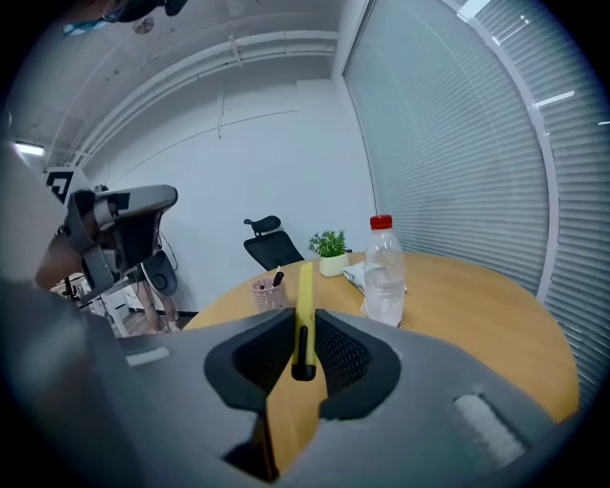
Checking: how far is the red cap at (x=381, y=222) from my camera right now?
Estimated at 18.2 centimetres.
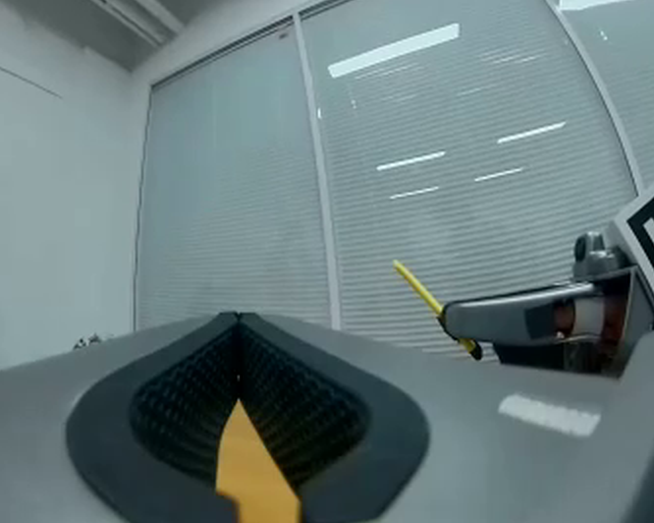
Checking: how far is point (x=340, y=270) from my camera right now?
Estimated at 109.2 centimetres.
